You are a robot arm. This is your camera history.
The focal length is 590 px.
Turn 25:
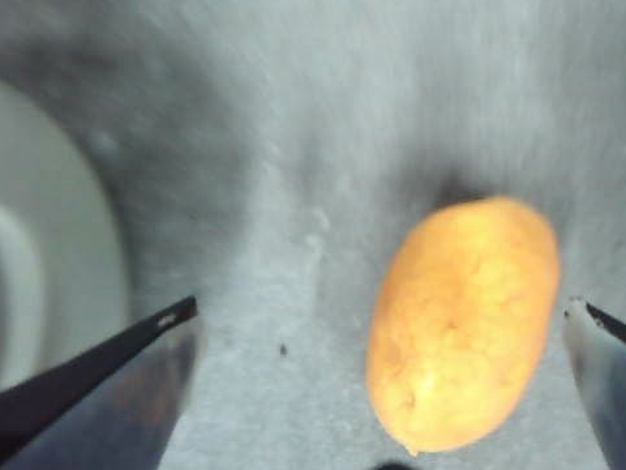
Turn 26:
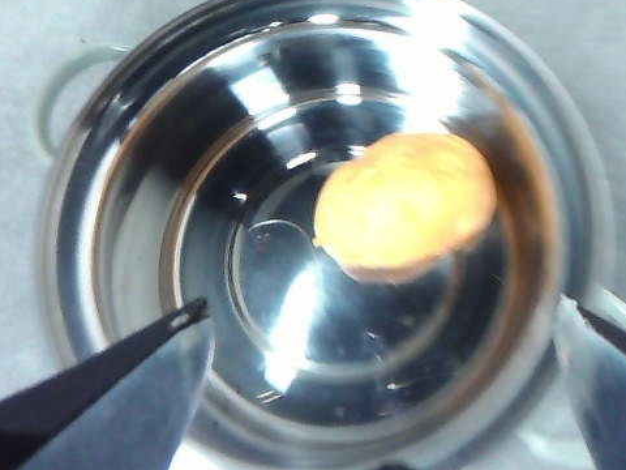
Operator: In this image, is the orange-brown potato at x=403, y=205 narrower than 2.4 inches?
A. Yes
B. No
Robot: B
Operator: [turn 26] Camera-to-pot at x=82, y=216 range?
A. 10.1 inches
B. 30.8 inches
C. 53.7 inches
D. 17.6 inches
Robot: A
